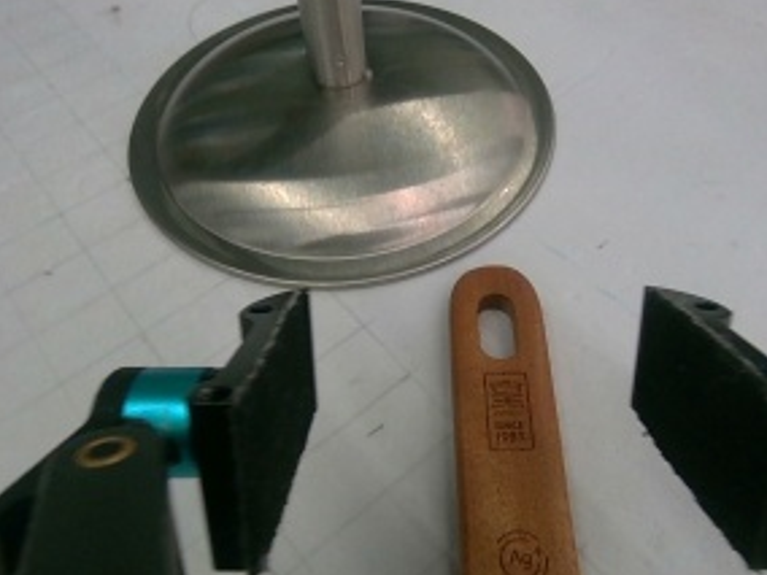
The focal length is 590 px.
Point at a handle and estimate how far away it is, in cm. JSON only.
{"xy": [517, 533], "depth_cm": 12.5}
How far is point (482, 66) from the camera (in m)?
0.21
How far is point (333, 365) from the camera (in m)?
0.15
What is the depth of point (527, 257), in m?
0.17
